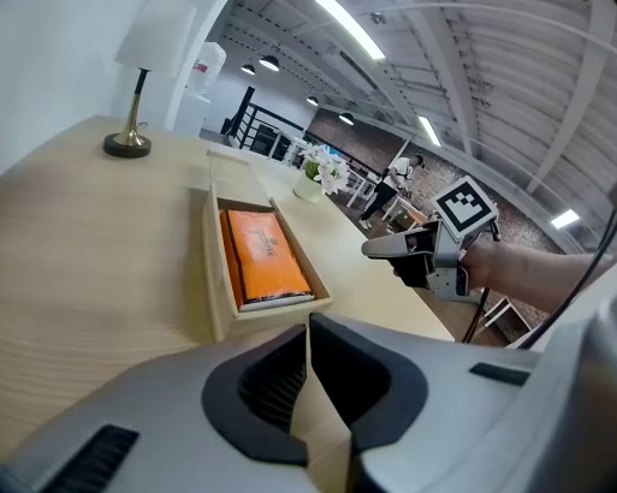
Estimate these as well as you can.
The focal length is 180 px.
Operator: For this image, determine the depth of the spot at (310, 90). Roughly is fine.
Robot: roughly 489 centimetres
Operator: Compute the depth difference, the spot at (217, 126) minus the spot at (303, 291). Roughly is fine.
Robot: roughly 411 centimetres
Operator: Depth to the spot at (253, 209), please. Roughly is fine.
Robot: roughly 31 centimetres
Operator: The spot at (159, 266) is it farther from camera than the spot at (378, 304)?
Robot: no
Operator: How far is the spot at (217, 126) to the spot at (253, 209)? Roughly is fine.
Robot: roughly 587 centimetres
Operator: Tell me how far it is between the spot at (310, 90) and the spot at (312, 392). Roughly is fine.
Robot: roughly 720 centimetres
